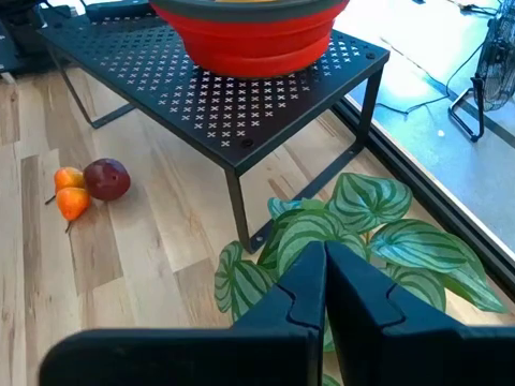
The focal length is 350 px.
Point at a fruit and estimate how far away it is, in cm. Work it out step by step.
Pixel: (106, 176)
Edge pixels: (107, 159), (107, 199)
Size in the image = 199 − 159 = 40 px
Actual size ≈ 4.5 cm
Distance from the camera = focal length × actual size ÷ size in the image = 350 × 4.5 ÷ 40 = 39.4 cm
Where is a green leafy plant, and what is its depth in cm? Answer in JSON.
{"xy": [418, 253], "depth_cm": 21.1}
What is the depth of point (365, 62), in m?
0.343
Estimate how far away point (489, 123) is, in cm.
182.2
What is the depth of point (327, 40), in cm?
31.4
